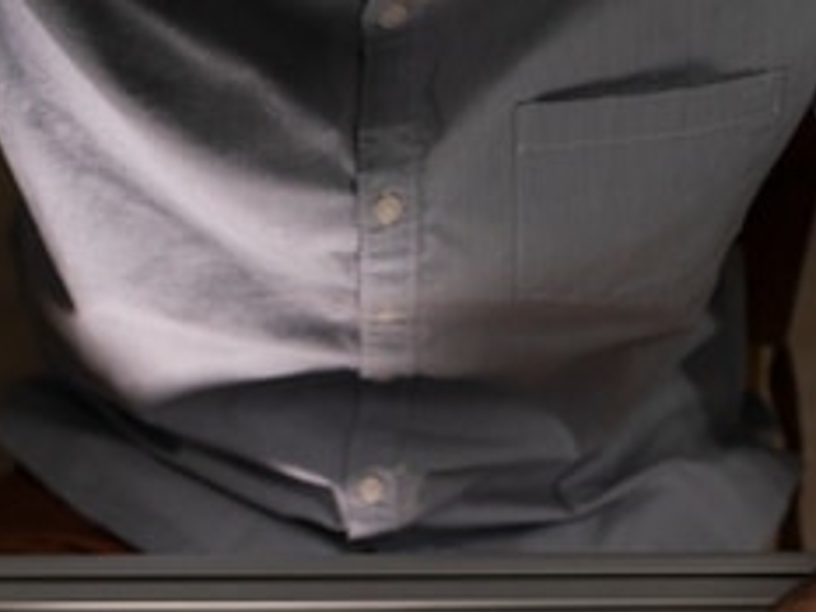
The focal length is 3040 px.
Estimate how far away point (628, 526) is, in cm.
134.8
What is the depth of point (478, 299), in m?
1.25
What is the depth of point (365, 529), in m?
1.32
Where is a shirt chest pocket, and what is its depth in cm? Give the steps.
Location: (639, 190)
Opposite edges: (516, 260), (779, 106)
Size in the image = √((779 - 516)² + (260 - 106)²) = 305 px
Real size ≈ 12.2 cm
Distance = focal length · real size / size in the image = 3040 · 12.2 / 305 = 121.6 cm
